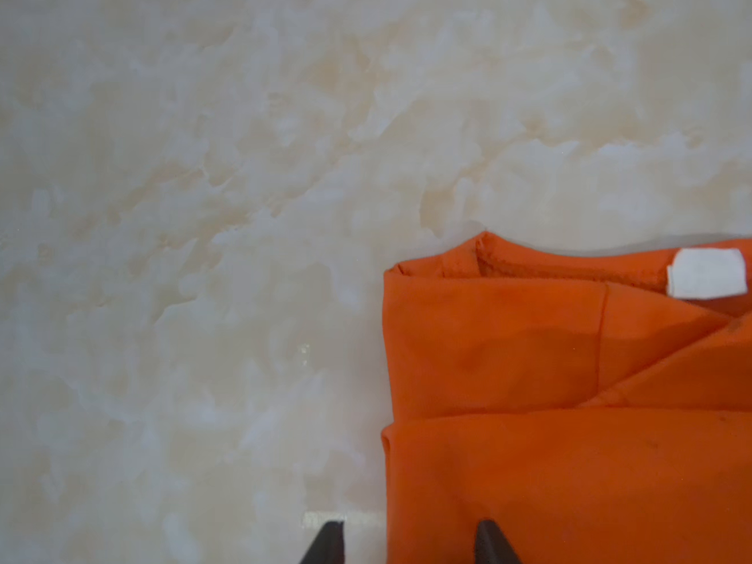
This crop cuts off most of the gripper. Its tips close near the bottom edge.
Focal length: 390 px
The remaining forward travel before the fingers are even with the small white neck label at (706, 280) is 7 cm.
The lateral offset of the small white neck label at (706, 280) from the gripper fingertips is 11 cm to the right.
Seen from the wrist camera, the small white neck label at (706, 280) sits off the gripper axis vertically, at 4 cm up.
